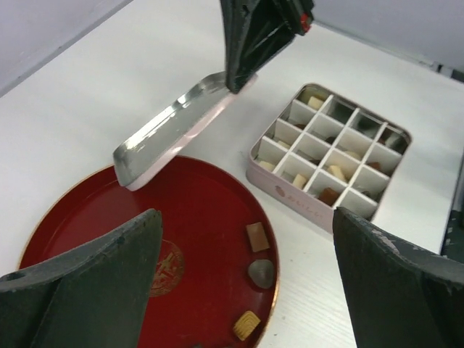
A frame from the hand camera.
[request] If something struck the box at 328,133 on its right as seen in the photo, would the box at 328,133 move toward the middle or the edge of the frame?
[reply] the middle
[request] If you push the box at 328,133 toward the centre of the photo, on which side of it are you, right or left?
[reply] right
